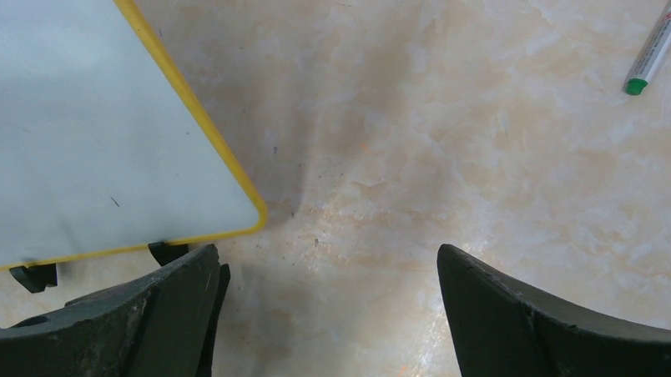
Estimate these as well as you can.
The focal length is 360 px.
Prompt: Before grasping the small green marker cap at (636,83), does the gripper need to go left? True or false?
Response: False.

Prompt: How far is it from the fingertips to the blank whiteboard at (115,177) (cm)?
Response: 17.4 cm.

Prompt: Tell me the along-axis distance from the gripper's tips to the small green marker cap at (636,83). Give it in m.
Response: 0.135 m.

